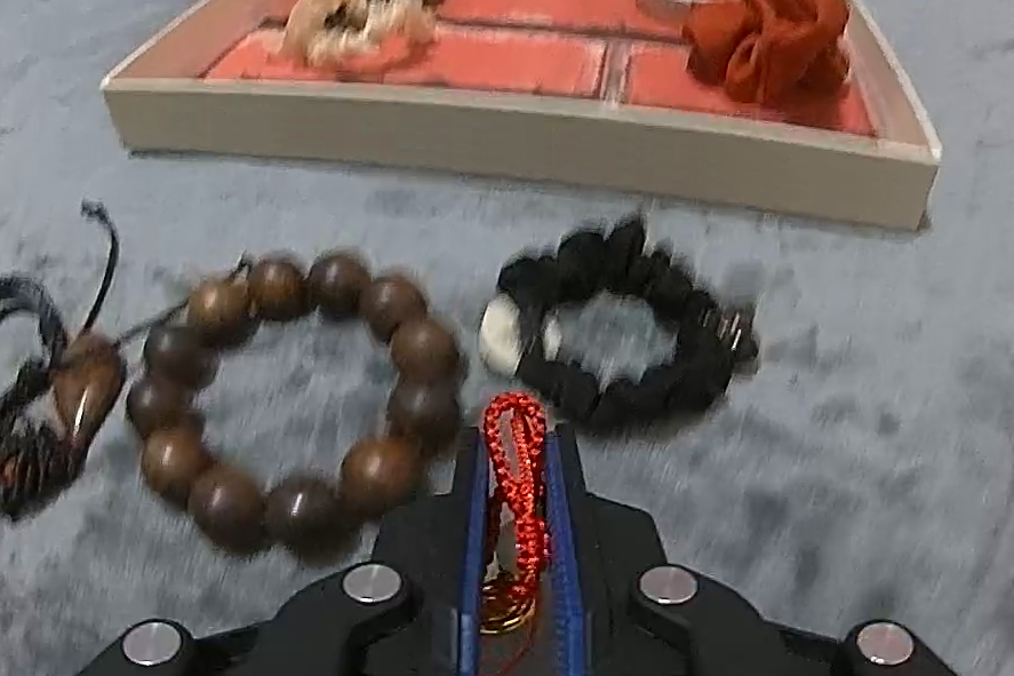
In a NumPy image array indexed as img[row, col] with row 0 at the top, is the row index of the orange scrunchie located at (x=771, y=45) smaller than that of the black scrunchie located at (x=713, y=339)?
Yes.

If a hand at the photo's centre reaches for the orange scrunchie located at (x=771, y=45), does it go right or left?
Right.

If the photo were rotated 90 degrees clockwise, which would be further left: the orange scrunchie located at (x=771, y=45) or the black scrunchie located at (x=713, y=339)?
The black scrunchie.

